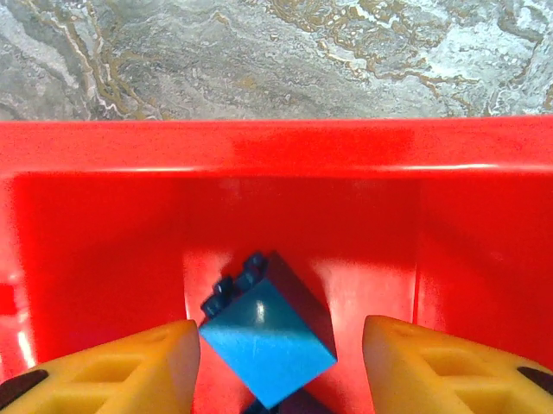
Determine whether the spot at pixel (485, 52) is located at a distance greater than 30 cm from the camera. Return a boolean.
False
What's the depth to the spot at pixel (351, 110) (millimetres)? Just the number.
183
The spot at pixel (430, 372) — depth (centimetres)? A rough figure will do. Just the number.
6
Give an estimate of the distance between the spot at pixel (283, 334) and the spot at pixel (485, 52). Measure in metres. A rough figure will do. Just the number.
0.18
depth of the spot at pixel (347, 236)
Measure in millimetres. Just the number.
168
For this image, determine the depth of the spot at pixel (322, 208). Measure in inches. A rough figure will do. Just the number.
7
